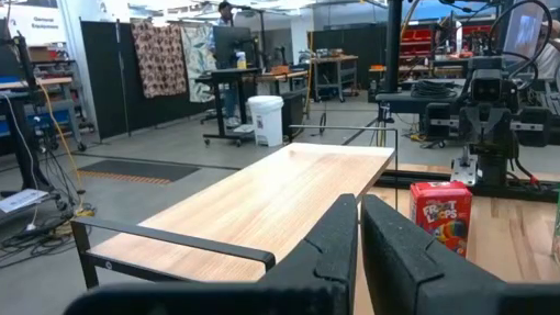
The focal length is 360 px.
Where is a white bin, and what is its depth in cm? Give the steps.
Position in the image: (265, 104)
Opposite edges: (265, 96), (265, 144)
Apparent span = 144 - 96 = 48 px
Physical span ≈ 59.3 cm
Depth = focal length × physical span / apparent span = 360 × 59.3 / 48 = 444.8 cm
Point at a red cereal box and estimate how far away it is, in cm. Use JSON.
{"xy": [440, 199], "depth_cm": 46.1}
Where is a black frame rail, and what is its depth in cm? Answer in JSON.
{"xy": [92, 260], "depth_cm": 32.8}
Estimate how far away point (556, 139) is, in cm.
100.3
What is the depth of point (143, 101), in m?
5.452
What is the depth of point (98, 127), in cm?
485.1
